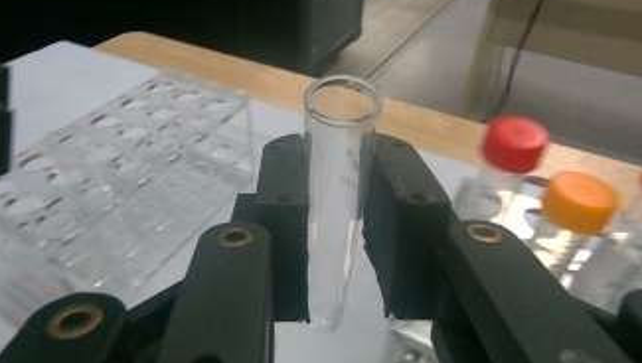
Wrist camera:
**Question:** Determine whether the spot at pixel (473,125) or the spot at pixel (607,302) is closer to the camera.
**Answer:** spot at pixel (607,302)

**Question:** Determine whether the spot at pixel (352,68) or the spot at pixel (546,38) is closer to the camera.
**Answer:** spot at pixel (546,38)

**Question:** Determine whether the spot at pixel (196,111) or the spot at pixel (196,66) is closer to the camera.
**Answer:** spot at pixel (196,111)

**Question:** Is the spot at pixel (585,269) less than 40 cm from the camera? (Y/N)
**Answer:** Y

**Question:** Estimate the real-world distance between the spot at pixel (196,111) and the spot at pixel (585,269). Use centimeters. Number only.
**Answer:** 22.3

**Question:** Between the spot at pixel (546,38) and the spot at pixel (196,66), how far is it? Use centimeters. Number only.
**Answer:** 117.2

**Question:** Using depth, how far is the spot at pixel (607,302) from the spot at pixel (473,125)? Use centimeters. Number only.
**Answer:** 28.5

